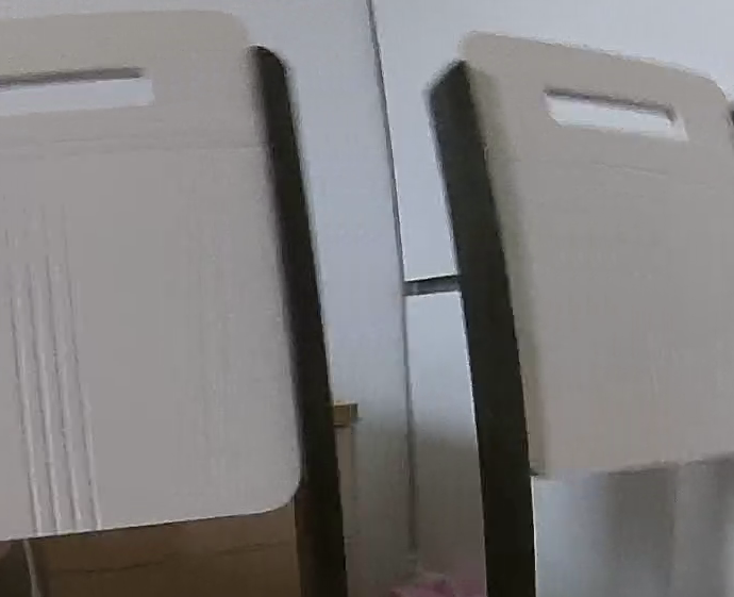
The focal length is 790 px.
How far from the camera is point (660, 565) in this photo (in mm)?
860

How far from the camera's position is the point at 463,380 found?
131.8 centimetres

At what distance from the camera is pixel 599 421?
562mm

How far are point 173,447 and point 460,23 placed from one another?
0.99 meters

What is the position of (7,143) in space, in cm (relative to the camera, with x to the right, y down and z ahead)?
(-21.5, -10.4, 45.4)

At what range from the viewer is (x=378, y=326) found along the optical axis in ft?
4.85

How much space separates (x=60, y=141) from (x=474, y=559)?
1029mm

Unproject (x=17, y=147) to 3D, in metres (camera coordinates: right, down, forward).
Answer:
(-0.209, -0.101, 0.456)

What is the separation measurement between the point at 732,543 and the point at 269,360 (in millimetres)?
561

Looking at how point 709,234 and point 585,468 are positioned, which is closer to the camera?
point 585,468

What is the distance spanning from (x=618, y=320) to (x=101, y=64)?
0.40 metres

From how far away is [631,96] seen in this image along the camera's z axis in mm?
639

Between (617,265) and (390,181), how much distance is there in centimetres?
94.5

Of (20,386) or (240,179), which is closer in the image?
(20,386)

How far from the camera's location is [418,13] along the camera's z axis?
1362 millimetres

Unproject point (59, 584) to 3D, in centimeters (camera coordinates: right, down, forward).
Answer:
(-34.8, 32.3, 81.9)

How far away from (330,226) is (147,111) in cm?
96.9

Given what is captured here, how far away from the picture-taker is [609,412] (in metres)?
0.57

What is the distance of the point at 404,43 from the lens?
142.9 centimetres

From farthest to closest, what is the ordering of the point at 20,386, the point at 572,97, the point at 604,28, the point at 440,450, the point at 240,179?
the point at 440,450 > the point at 604,28 > the point at 572,97 > the point at 240,179 > the point at 20,386

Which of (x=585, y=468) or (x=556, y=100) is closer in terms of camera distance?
(x=585, y=468)

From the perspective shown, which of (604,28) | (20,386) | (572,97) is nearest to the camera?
(20,386)

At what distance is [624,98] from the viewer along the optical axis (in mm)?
636
